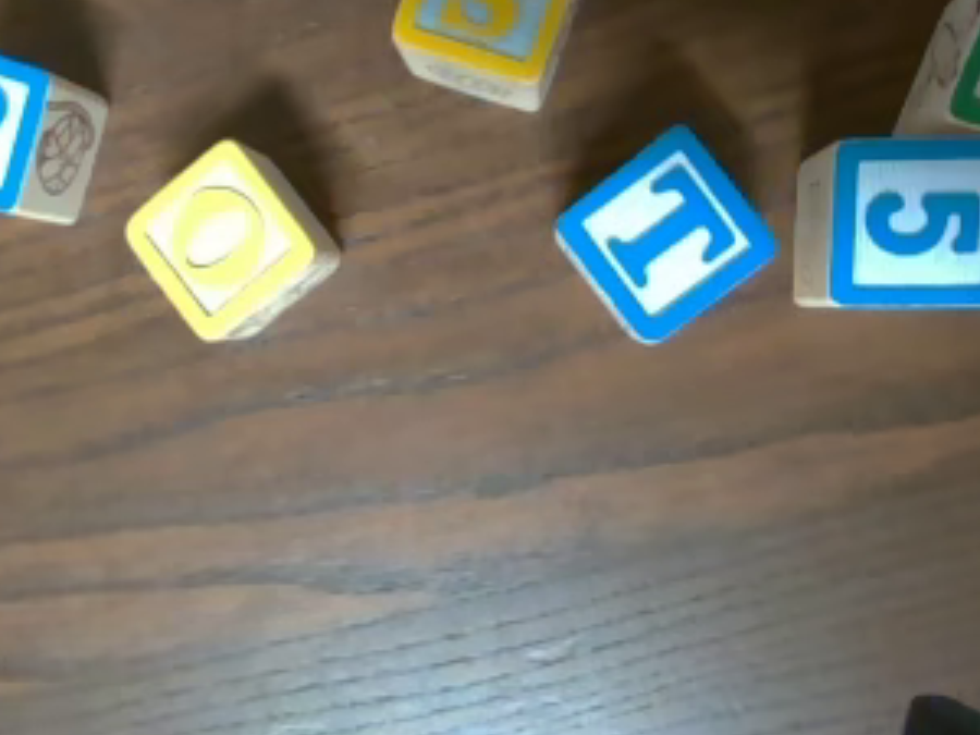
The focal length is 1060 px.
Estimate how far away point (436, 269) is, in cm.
23.4
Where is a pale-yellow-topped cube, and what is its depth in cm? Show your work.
Location: (233, 243)
Edges: (177, 177), (283, 309)
Apparent size = √((283 − 177)² + (309 − 177)²) = 169 px
Actual size ≈ 3.3 cm
Depth = focal length × actual size ÷ apparent size = 1060 × 3.3 ÷ 169 = 20.7 cm
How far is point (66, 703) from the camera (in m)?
0.260
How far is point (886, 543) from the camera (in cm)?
22.4
